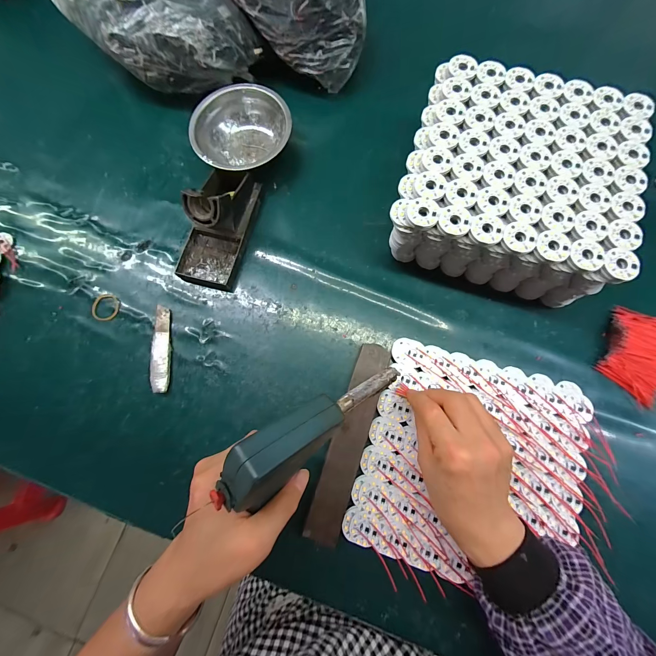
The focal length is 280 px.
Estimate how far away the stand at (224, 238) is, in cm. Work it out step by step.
Opposite edges: (229, 171), (199, 285)
Real size ≈ 14.0 cm
Size in pixels = √((229 - 199)² + (285 - 171)²) = 118 px
Distance from the camera = focal length × real size / size in pixels = 280 × 14.0 / 118 = 33.2 cm
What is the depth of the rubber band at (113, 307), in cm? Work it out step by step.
Opposite edges: (91, 307), (120, 307)
Real size ≈ 3.6 cm
Size in pixels = 120 - 91 = 29 px
Distance from the camera = focal length × real size / size in pixels = 280 × 3.6 / 29 = 34.8 cm
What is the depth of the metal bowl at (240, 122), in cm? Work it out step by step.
Opposite edges: (188, 127), (292, 127)
Real size ≈ 13.9 cm
Size in pixels = 292 - 188 = 104 px
Distance from the camera = focal length × real size / size in pixels = 280 × 13.9 / 104 = 37.4 cm
